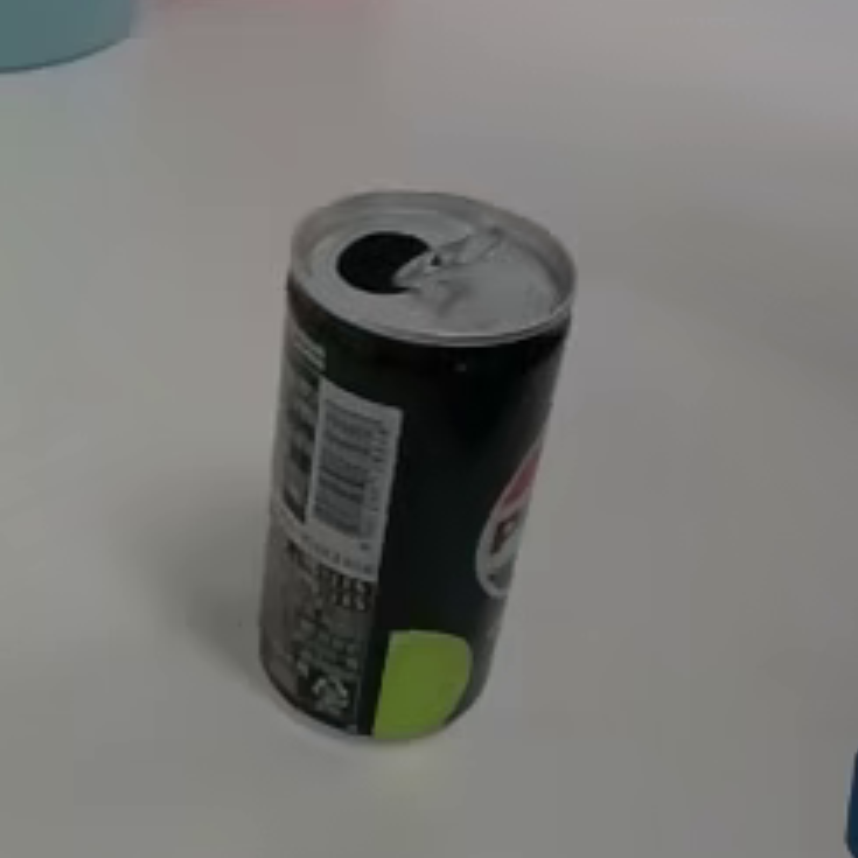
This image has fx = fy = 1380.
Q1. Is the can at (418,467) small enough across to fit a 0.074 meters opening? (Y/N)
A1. Y

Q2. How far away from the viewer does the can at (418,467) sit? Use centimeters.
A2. 24.5 centimeters

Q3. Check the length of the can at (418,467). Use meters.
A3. 0.113 meters

